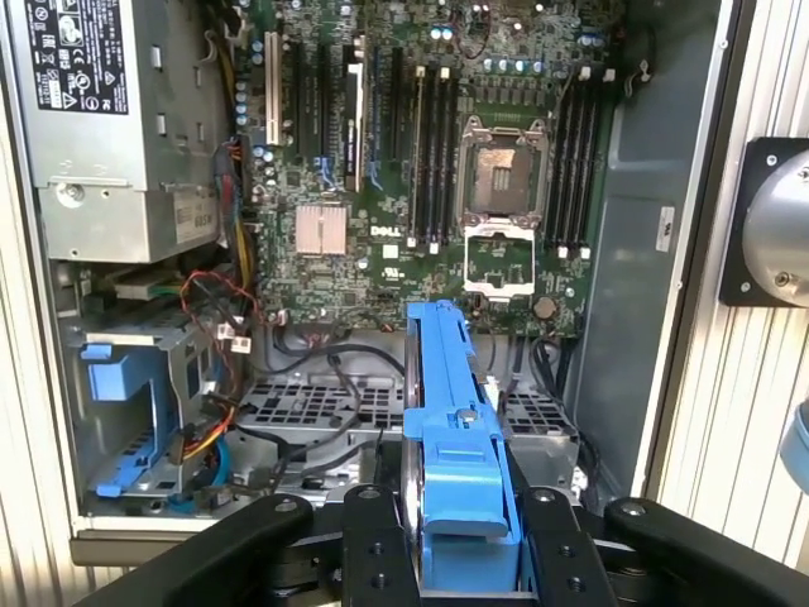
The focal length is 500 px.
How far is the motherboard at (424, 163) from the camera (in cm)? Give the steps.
Physical span ≈ 32.1 cm
Endpoints: (245, 159), (603, 168)
Apparent span = √((603 − 245)² + (168 − 159)²) = 358 px
Distance from the camera = focal length × physical span ÷ apparent span = 500 × 32.1 ÷ 358 = 44.8 cm
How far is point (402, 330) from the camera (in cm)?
49.1
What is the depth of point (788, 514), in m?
0.586
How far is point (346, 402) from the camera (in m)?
0.478
